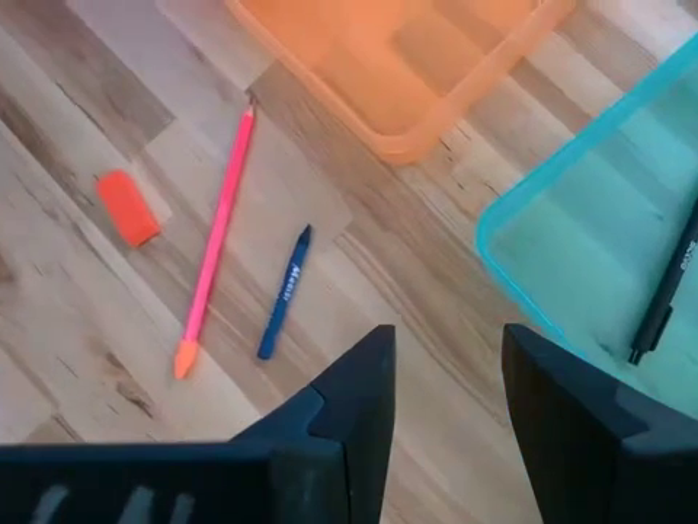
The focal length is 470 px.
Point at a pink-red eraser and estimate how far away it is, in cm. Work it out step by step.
Location: (127, 207)
Edges: (109, 216), (145, 197)
Span in the image = √((145 - 109)² + (216 - 197)²) = 41 px
Actual span ≈ 2.7 cm
Depth = focal length × actual span / span in the image = 470 × 2.7 / 41 = 31.0 cm
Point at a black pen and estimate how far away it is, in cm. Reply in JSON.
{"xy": [678, 262], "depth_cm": 28.7}
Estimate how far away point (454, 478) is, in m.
0.283
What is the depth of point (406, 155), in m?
0.308
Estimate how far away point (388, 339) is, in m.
0.094
